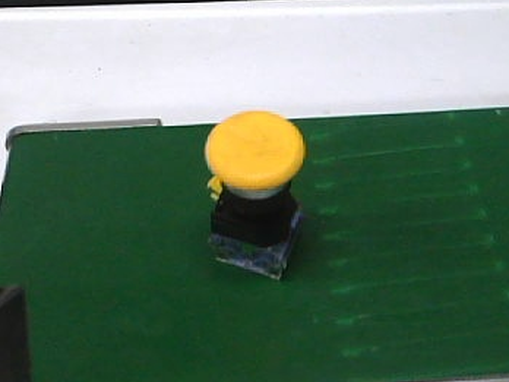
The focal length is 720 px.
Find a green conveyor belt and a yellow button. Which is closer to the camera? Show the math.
Green conveyor belt: pixel (440, 214), depth ≈ 34.4 cm
Yellow button: pixel (255, 148), depth ≈ 27.5 cm
Depths: 27.5 < 34.4
Closer to the camera: yellow button
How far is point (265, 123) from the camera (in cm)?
28.2
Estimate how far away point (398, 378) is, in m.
0.294
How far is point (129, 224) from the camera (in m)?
0.338
